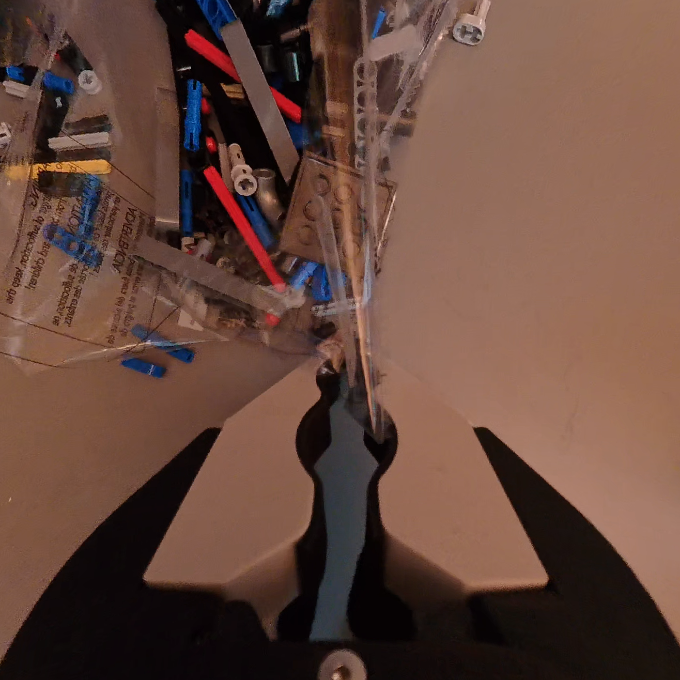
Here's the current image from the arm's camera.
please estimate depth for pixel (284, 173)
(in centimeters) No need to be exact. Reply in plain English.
Looking through the camera, pixel (284, 173) is about 16 centimeters away.
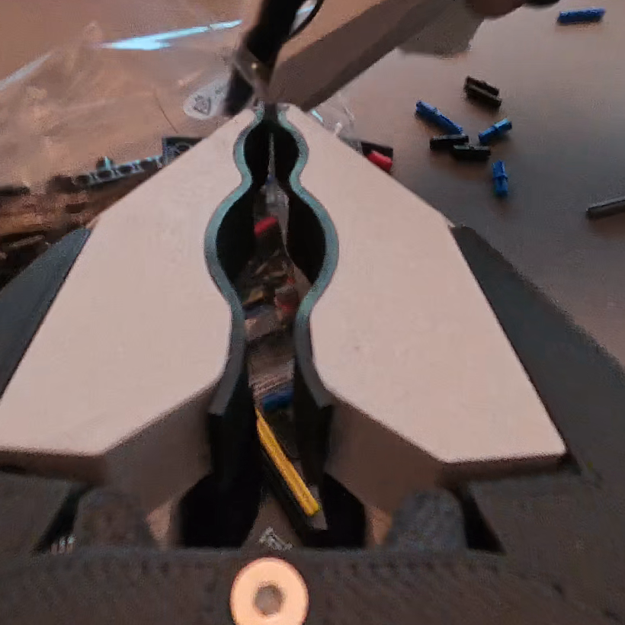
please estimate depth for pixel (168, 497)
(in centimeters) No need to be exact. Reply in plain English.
Looking through the camera, pixel (168, 497) is about 8 centimeters away.
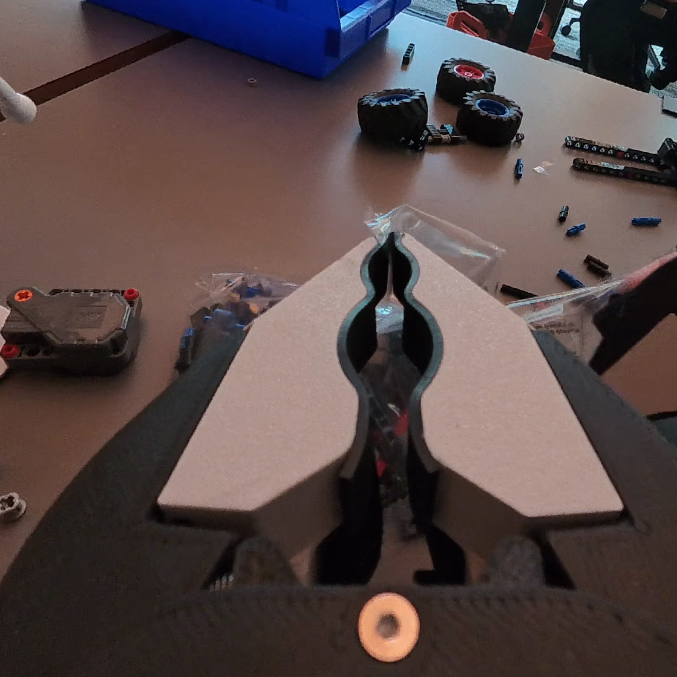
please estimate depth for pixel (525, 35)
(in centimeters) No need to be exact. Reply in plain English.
Looking through the camera, pixel (525, 35) is about 141 centimeters away.
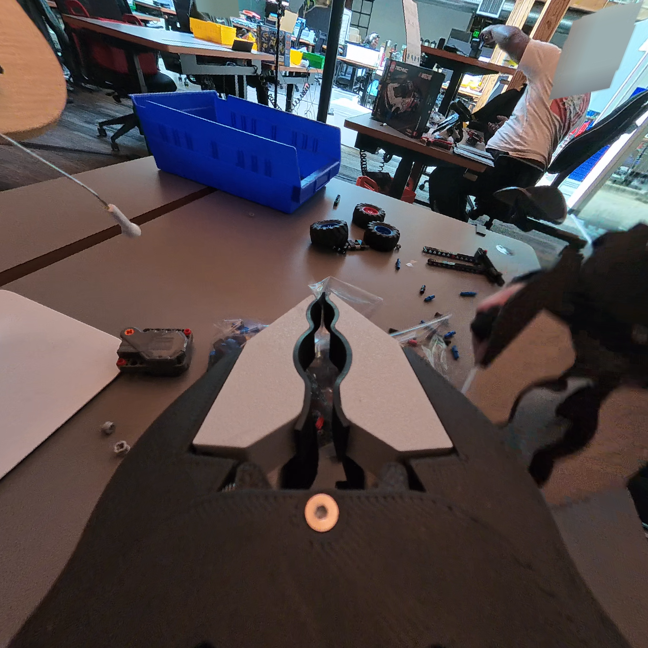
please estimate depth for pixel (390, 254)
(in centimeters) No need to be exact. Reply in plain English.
Looking through the camera, pixel (390, 254) is about 43 centimeters away.
